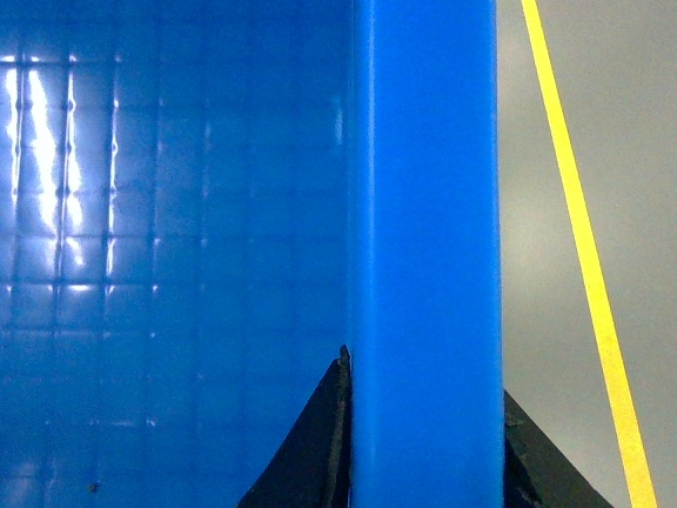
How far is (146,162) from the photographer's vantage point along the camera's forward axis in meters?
0.225

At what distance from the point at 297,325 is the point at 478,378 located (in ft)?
0.522

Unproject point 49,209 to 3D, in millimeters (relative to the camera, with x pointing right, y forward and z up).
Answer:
(-135, 225, 21)

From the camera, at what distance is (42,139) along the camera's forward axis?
22.9cm

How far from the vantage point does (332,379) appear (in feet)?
0.290

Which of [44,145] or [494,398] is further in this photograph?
[44,145]

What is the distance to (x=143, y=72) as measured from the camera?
8.98 inches

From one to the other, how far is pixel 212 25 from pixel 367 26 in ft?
0.627

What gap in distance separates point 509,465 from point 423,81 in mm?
60

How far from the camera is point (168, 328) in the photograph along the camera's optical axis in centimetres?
21.5

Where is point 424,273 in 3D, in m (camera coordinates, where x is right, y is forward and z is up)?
(0.012, 0.063, -0.003)

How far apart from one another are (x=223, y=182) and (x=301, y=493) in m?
0.178

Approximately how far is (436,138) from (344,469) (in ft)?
0.166

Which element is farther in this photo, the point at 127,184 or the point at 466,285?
the point at 127,184

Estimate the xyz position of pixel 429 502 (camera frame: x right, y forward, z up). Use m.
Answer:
(0.012, 0.060, -0.032)

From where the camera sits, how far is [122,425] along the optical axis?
21.0 cm

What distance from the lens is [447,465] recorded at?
0.198 ft

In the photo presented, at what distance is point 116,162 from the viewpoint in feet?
0.740

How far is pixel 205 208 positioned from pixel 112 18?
0.349 ft

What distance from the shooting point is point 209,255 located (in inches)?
8.60

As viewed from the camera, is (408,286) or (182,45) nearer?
(408,286)
